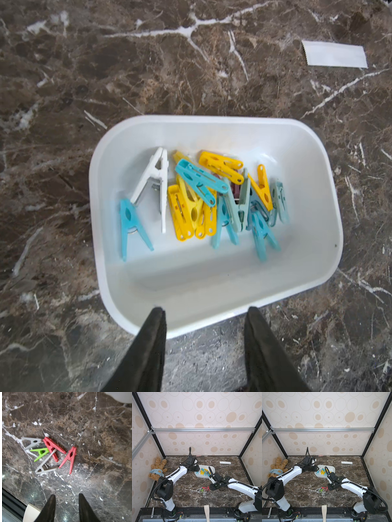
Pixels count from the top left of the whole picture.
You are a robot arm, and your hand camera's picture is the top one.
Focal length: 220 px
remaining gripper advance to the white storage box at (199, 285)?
~10.7 cm
